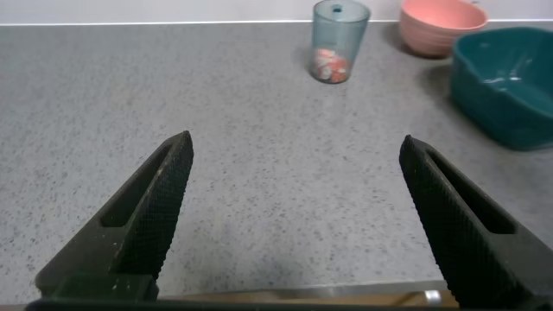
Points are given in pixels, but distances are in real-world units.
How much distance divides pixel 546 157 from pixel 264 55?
45.6 centimetres

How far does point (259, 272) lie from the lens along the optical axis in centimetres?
27.1

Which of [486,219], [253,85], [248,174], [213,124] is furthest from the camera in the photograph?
[253,85]

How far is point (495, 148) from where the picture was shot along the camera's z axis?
1.253ft

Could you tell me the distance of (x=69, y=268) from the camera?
0.063 m

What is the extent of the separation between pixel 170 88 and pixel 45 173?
0.690 ft

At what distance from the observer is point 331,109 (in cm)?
43.1

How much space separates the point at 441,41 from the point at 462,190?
50.5 centimetres

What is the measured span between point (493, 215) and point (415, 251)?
23.7cm

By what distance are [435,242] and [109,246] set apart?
100 mm

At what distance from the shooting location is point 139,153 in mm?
367

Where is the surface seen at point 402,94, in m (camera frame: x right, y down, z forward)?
(0.216, -0.099, 0.458)

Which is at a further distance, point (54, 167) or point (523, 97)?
point (523, 97)

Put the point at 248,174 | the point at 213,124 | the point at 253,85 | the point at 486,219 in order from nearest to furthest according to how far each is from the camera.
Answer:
the point at 486,219
the point at 248,174
the point at 213,124
the point at 253,85

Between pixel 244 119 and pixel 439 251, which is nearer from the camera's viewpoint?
pixel 439 251

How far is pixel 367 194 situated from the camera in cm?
33.1

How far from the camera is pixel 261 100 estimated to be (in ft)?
1.448

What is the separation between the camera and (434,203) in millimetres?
97

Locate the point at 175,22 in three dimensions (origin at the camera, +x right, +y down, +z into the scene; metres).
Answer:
(-0.211, -0.293, 0.614)

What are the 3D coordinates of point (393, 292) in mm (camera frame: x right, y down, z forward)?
(117, 132, 265)

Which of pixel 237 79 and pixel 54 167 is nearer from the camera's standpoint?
pixel 54 167

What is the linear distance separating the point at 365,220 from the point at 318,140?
0.419 feet

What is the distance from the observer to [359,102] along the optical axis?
1.453ft
